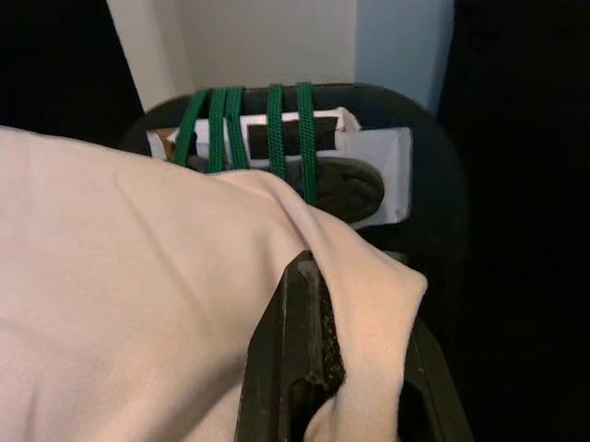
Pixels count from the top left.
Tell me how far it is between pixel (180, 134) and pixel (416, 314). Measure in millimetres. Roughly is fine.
381 millimetres

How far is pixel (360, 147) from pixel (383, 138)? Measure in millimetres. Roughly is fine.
23 millimetres

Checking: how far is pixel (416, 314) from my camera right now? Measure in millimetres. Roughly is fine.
73 millimetres

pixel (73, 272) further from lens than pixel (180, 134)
no

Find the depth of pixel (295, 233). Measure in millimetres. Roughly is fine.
108 millimetres

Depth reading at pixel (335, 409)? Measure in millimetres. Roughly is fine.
61 millimetres

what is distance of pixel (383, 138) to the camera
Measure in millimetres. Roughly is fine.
372 millimetres

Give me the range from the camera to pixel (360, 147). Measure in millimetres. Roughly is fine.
377 millimetres

